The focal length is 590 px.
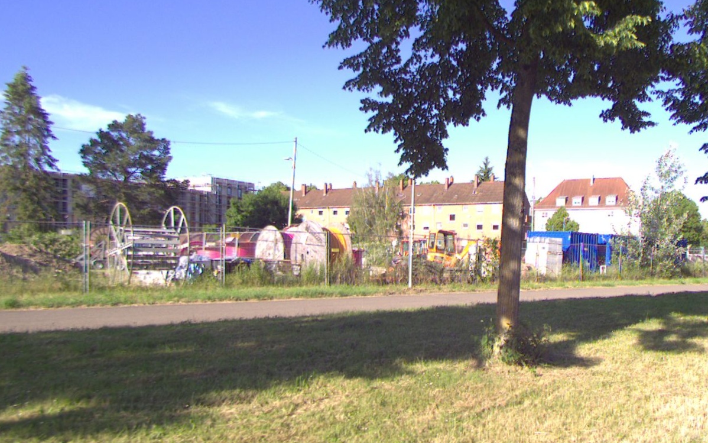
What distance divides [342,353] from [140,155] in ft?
224

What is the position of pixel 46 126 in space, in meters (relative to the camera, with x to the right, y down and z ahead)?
(-33.37, -9.80, 69.08)

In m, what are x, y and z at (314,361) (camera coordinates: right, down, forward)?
(-0.51, 1.79, 7.80)

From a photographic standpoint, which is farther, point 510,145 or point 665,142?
point 665,142

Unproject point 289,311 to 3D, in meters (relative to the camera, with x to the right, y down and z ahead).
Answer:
(-1.42, 1.93, 13.18)

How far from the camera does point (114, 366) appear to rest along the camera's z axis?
24.4 ft

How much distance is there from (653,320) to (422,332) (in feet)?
16.7

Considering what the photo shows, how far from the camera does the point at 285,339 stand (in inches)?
356

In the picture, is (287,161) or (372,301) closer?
(372,301)

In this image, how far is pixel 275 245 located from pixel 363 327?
14.3 m

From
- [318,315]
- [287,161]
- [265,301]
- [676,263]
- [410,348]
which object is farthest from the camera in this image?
[287,161]

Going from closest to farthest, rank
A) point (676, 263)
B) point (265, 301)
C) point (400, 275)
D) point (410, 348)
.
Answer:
point (410, 348) → point (265, 301) → point (400, 275) → point (676, 263)

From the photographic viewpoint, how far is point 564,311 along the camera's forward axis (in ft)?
41.5

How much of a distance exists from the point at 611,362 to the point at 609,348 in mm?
946

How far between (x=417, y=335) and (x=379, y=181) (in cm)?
7103

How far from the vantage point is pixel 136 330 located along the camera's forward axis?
959 cm

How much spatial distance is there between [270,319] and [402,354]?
3375 mm

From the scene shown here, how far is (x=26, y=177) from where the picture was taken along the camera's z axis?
2543 inches

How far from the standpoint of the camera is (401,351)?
8387mm

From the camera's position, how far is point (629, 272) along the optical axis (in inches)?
1160

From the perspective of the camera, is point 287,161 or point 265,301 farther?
point 287,161

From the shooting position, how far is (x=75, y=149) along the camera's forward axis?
72287 millimetres

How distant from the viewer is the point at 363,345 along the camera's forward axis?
338 inches
